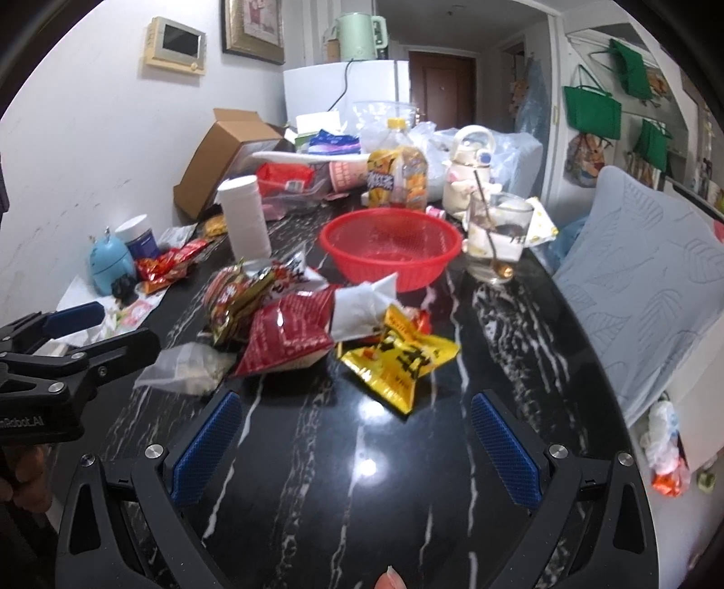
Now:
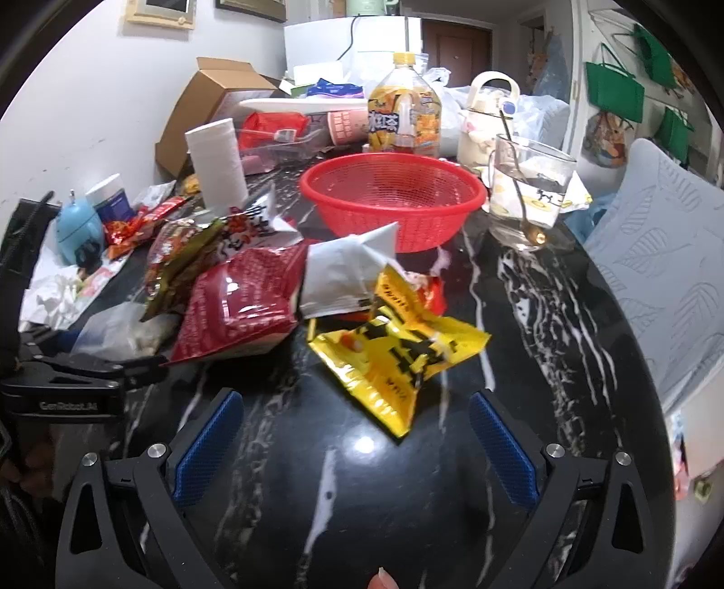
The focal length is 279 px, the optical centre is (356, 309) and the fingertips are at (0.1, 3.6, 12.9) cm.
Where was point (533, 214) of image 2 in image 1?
[502, 253]
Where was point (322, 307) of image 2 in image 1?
[347, 334]
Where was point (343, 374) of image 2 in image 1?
[365, 376]
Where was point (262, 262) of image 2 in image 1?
[302, 302]
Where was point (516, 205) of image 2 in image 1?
[487, 247]
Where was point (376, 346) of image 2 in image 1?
[387, 356]
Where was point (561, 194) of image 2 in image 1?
[523, 236]
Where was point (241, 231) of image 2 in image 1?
[282, 278]
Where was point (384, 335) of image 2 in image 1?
[392, 348]
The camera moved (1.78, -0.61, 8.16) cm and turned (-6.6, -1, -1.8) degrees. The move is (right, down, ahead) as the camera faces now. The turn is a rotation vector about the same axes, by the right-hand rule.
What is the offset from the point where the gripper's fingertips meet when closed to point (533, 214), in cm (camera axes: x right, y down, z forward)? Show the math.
Match in image 1: (502, 253)
Lens distortion: too large to triangulate
Estimated depth ≈ 22.0 cm
Right of the camera ≈ 17.2 cm
Down from the camera ≈ -9.2 cm
From the fingertips = (right, down, depth) − fingertips = (17.2, -9.2, 22.0) − (0.1, 3.6, 12.9) = (17.1, -12.8, 9.1) cm
Would closing now pinch that exact spot? no
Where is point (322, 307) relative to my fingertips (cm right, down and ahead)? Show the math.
Match in image 1: (347, 334)
Lens distortion: small
Without the rotation = (347, 334) rotated by (6.6, 1, 1.8) degrees = (352, 302)
Parallax in x = 352 − 322 = 30 px
Pixels from centre = 352 − 356 = -4 px
Depth = (focal length × move right − pixels from centre × move ahead) / parallax = (279 × 1.78 − (-4) × 8.16) / 30 = (496.62 − (-32.64)) / 30 = 529.26 / 30 = 17.6 cm
Right of the camera = (x − centre x) × depth / focal length = (322 − 356) × 17.6 / 279 = -2.1 cm
Down from the camera = (y − centre y) × depth / focal length = (307 − 309) × 17.6 / 279 = -0.1 cm
From the fingertips = (right, down, depth) − fingertips = (-2.1, -0.1, 17.6) − (0.1, 3.6, 12.9) = (-2.2, -3.7, 4.7) cm
Would closing now pinch that exact spot? no
